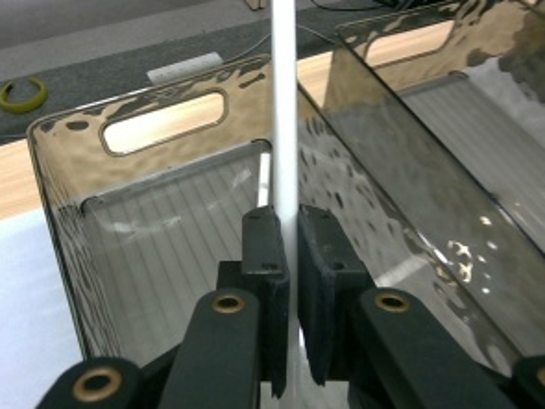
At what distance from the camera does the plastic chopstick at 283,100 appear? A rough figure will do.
10 cm
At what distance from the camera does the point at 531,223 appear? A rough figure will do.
29 cm
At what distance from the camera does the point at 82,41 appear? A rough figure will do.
152 cm
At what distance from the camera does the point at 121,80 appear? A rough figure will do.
140 cm
